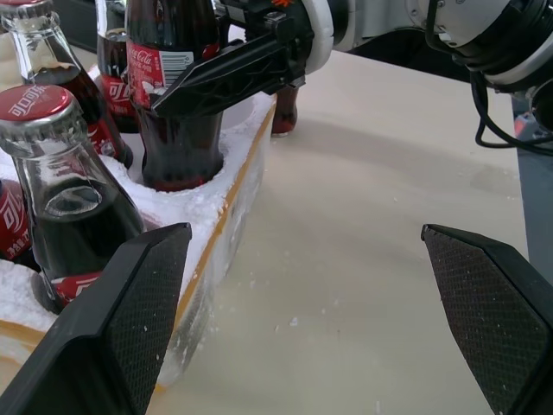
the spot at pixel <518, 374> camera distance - 63 mm.
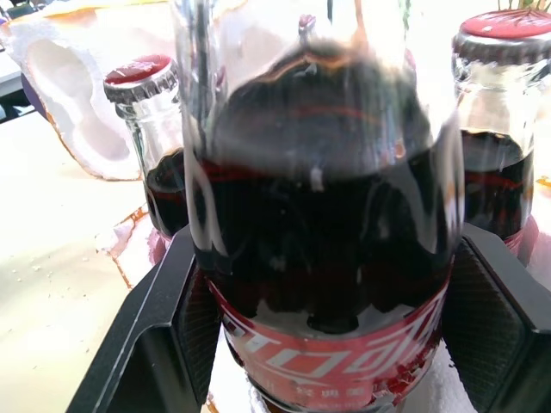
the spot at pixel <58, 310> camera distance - 267 mm.
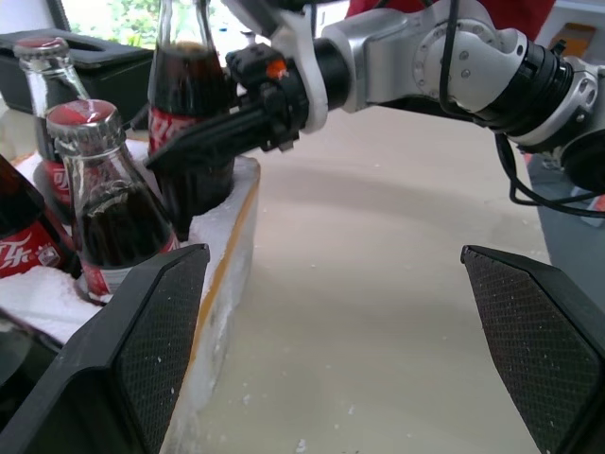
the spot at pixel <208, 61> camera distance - 210 mm.
